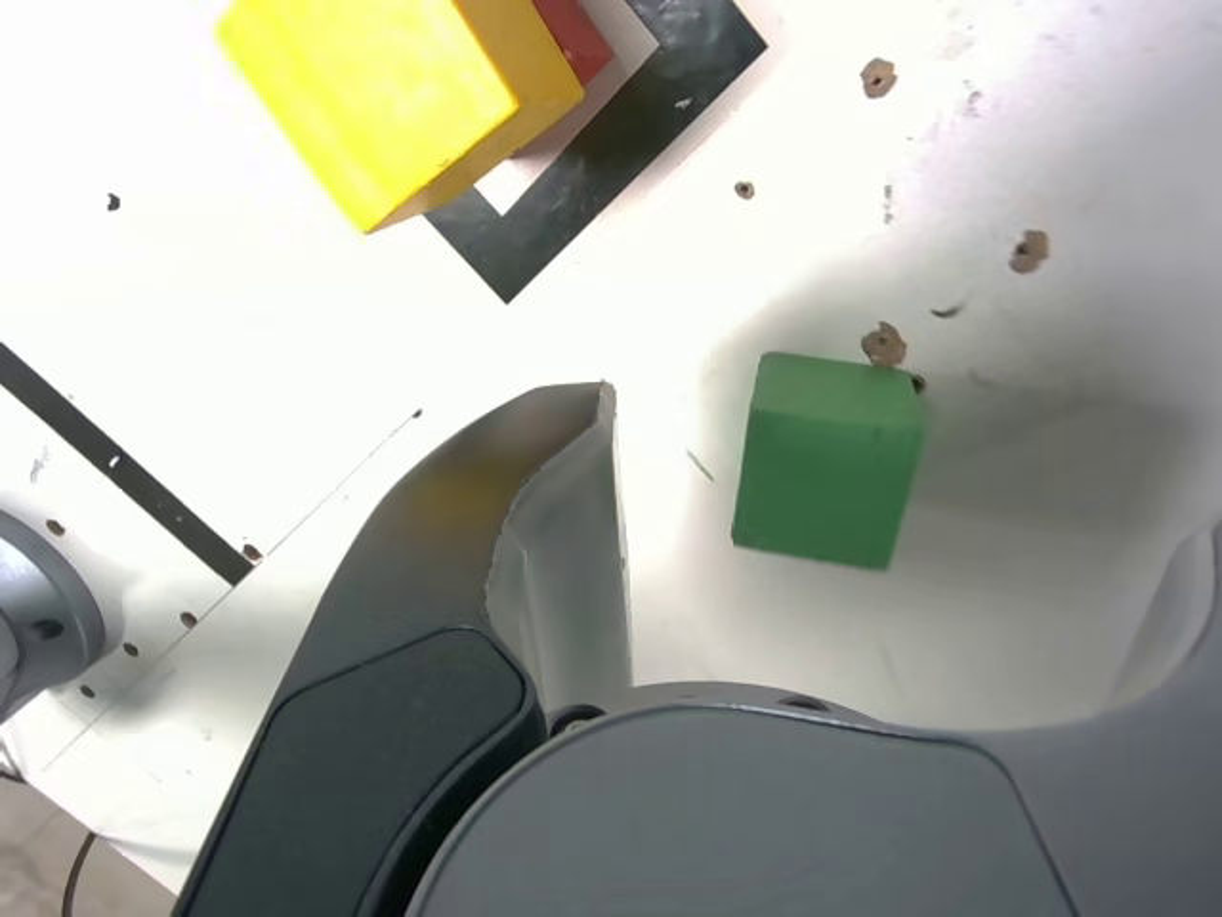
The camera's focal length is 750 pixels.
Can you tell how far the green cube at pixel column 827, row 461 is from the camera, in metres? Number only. 0.177
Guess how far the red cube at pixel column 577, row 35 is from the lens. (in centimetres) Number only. 18.3
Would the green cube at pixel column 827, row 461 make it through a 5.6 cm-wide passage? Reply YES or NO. YES
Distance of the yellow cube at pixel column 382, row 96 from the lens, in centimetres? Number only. 12.1
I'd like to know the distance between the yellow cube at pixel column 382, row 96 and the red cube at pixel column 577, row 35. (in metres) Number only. 0.082
